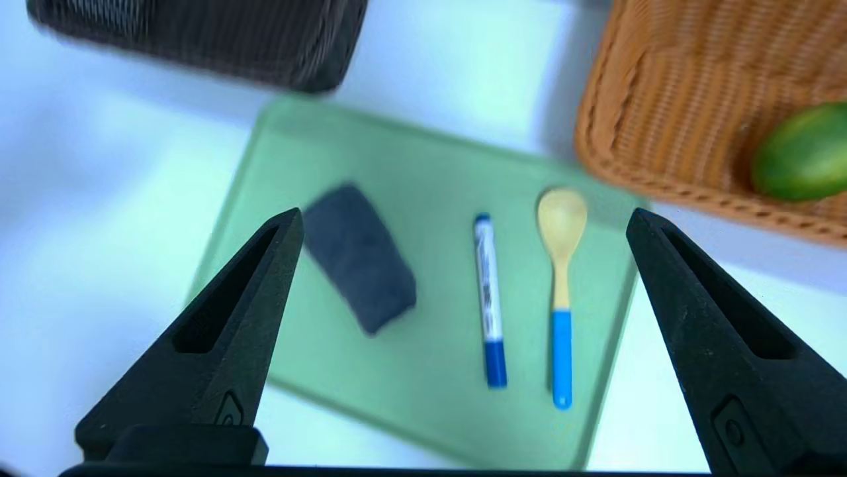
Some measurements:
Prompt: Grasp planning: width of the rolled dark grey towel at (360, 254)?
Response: I'd put it at 6.4cm.

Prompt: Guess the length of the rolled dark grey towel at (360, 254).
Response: Roughly 12.1cm at its longest.

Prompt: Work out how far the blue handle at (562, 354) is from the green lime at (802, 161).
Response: About 22.5cm.

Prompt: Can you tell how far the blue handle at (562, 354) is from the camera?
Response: The blue handle at (562, 354) sits about 34.4cm away.

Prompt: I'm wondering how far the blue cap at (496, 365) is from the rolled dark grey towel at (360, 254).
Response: My estimate is 14.3cm.

